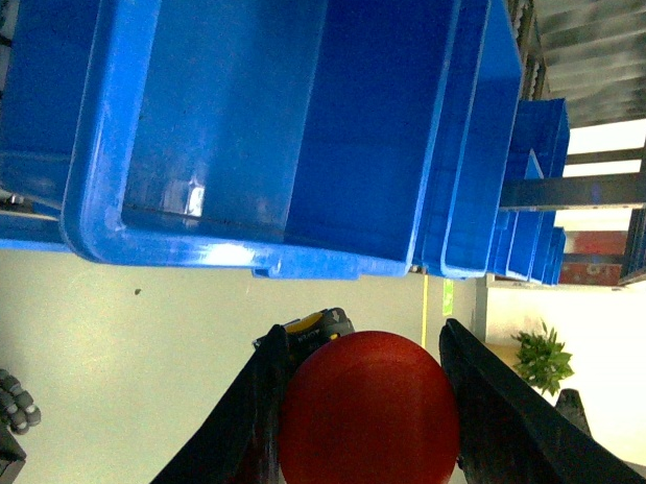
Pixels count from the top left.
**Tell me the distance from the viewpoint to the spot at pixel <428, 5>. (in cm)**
I'd estimate 45.9 cm.

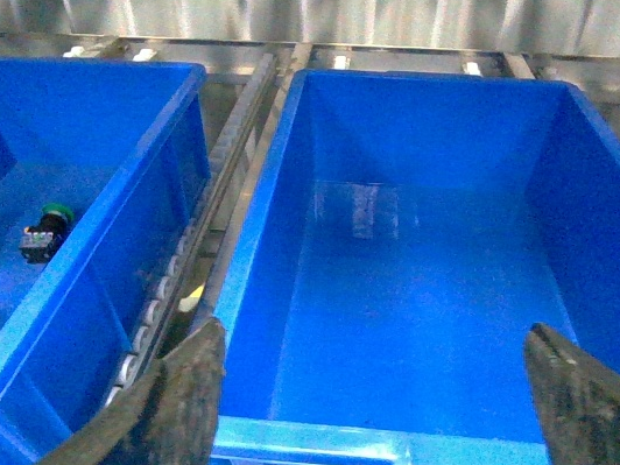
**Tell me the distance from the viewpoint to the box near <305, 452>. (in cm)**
I'd estimate 23.3 cm.

